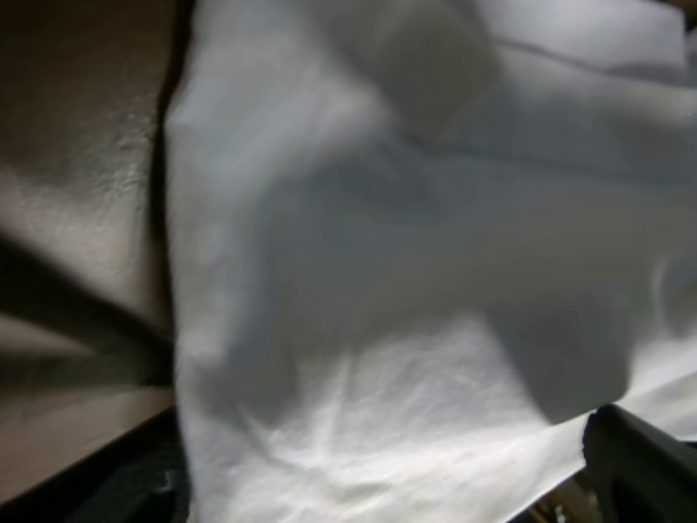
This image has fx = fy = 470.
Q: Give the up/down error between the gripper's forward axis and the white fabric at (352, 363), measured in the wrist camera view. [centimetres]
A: 2 cm up
